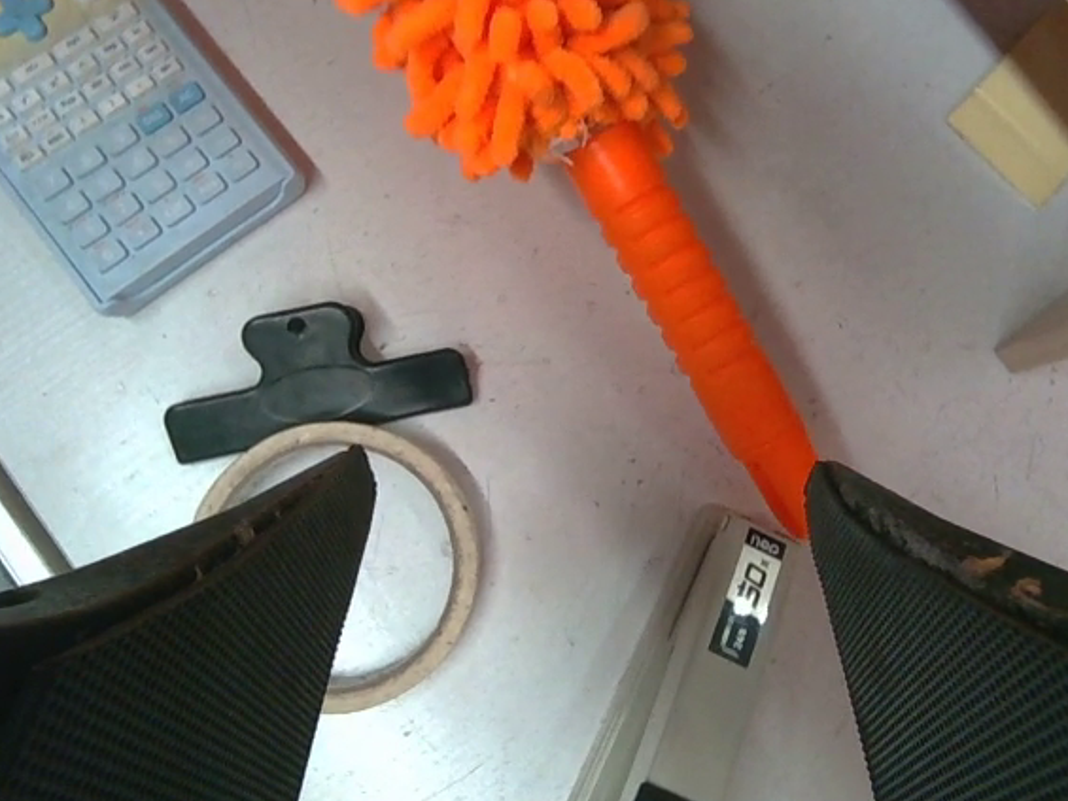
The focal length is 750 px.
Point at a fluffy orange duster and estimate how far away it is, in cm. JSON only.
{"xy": [534, 34], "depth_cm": 18.4}
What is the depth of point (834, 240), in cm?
28.6
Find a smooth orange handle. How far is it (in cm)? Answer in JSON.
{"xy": [626, 191], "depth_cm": 20.9}
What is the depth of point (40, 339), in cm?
25.5
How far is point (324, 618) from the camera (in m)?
0.124
